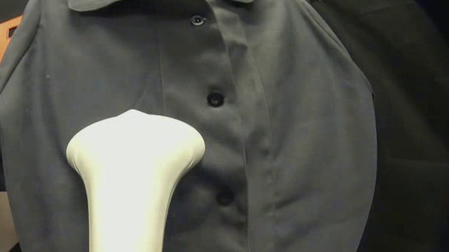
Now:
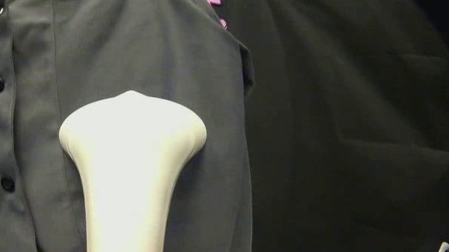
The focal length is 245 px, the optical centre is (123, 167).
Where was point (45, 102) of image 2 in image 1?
[260, 121]
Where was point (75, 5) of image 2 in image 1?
[257, 32]
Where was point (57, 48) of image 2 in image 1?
[260, 71]
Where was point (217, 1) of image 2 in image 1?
hidden
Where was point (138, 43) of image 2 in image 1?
[311, 79]
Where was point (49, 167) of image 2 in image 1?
[264, 181]
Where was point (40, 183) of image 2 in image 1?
[256, 196]
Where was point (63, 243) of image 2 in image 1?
[265, 250]
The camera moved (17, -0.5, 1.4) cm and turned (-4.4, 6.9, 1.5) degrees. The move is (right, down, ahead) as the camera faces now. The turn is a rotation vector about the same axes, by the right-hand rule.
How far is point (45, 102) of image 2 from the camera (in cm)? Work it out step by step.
In image 1: (260, 121)
Lens distortion: too large to triangulate
Depth ≈ 19.6 cm
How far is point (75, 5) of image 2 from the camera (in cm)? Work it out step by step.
In image 1: (257, 32)
Lens distortion: too large to triangulate
Depth ≈ 18.6 cm
